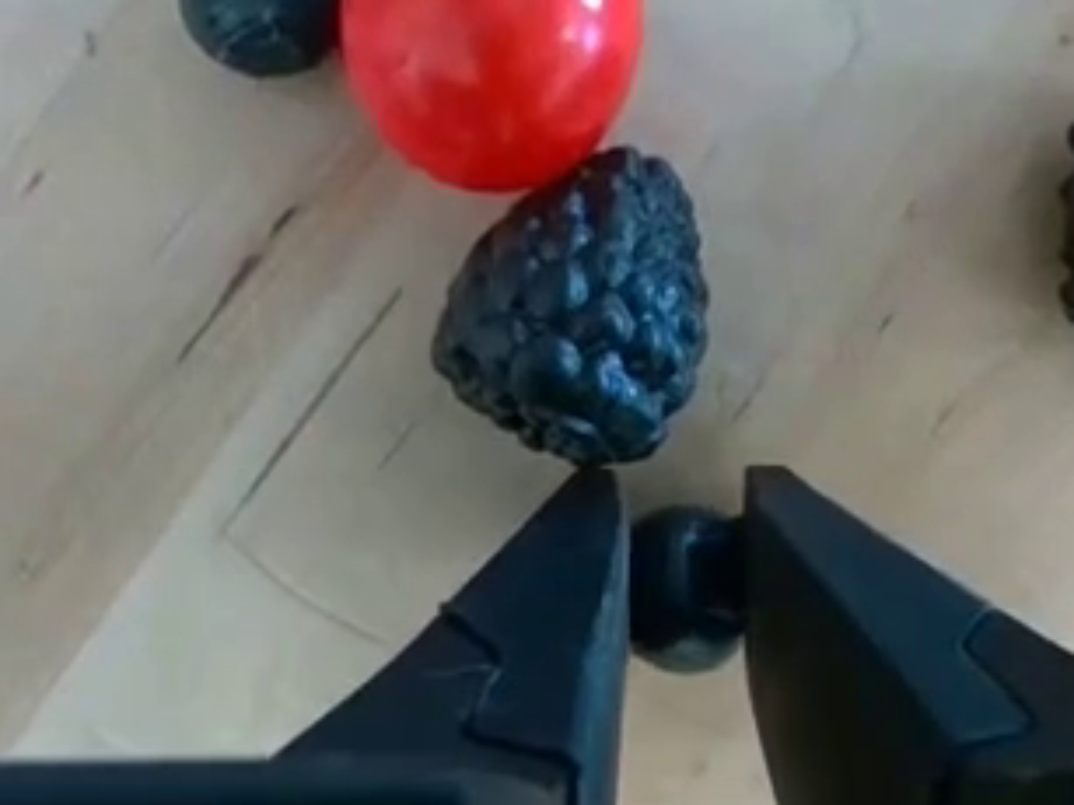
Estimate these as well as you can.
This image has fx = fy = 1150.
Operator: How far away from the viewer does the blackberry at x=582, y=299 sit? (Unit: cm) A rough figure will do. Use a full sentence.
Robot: The z-distance from the camera to the blackberry at x=582, y=299 is 9cm.
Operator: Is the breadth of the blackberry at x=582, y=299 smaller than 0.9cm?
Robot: No.
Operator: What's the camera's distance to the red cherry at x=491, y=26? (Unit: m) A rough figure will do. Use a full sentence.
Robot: In camera coordinates, the red cherry at x=491, y=26 has a depth of 0.09m.
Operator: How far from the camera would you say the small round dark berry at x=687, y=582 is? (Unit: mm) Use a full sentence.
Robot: The small round dark berry at x=687, y=582 sits 106mm from the camera.
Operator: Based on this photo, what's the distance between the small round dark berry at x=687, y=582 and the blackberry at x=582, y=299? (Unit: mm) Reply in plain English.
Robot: Straight-line distance, the small round dark berry at x=687, y=582 to the blackberry at x=582, y=299: 31mm.
